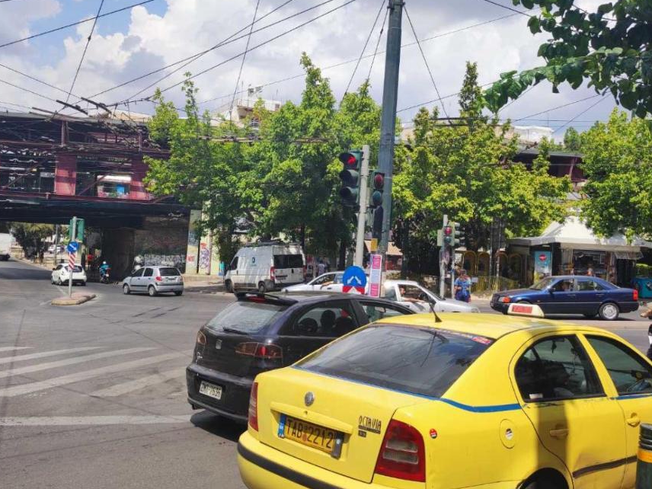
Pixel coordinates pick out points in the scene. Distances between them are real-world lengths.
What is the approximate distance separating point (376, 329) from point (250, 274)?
29.1 metres

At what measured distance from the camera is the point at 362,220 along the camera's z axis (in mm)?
12610

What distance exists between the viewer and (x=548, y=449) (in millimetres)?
4084

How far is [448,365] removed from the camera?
4.16m

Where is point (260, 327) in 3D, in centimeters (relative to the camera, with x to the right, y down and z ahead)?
(-67, 85, 698)

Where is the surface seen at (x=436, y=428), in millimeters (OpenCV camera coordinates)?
(573, 955, 3614)

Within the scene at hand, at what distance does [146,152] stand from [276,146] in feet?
47.5

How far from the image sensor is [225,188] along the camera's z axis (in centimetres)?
3371

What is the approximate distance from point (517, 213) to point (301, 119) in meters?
12.4

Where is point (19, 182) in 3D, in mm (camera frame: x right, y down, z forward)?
(-22282, -4516, 48700)

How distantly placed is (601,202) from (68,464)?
32226mm

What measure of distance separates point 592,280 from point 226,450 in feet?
66.1

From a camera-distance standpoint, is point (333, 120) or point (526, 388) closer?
point (526, 388)

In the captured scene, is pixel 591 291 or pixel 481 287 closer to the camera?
pixel 591 291

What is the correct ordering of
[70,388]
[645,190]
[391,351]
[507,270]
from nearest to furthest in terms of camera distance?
[391,351] → [70,388] → [645,190] → [507,270]

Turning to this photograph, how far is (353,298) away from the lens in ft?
25.7

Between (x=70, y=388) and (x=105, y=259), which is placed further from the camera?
(x=105, y=259)

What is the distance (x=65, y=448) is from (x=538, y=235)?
114 feet

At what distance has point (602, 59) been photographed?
6.64m

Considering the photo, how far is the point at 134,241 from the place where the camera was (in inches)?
1953

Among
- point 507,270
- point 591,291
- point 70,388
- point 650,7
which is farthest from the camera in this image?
point 507,270

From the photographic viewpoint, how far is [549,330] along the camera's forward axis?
15.1 feet

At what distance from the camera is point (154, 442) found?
21.8ft
